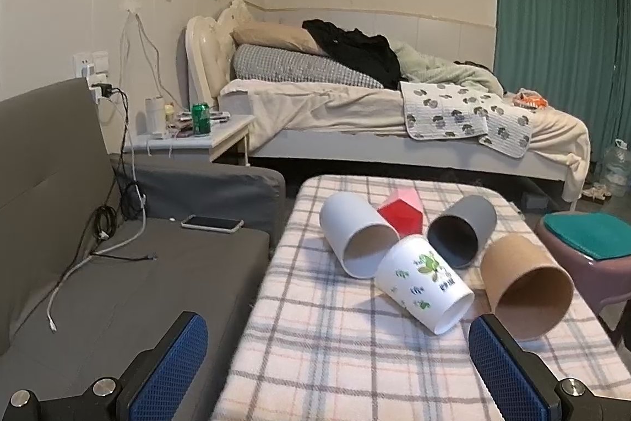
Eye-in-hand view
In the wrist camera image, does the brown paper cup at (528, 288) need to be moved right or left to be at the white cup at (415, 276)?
Left.
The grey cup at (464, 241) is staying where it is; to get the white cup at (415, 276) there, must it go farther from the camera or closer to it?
Farther.
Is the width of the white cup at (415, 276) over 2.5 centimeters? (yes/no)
Yes.
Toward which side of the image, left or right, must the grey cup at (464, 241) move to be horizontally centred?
Left.
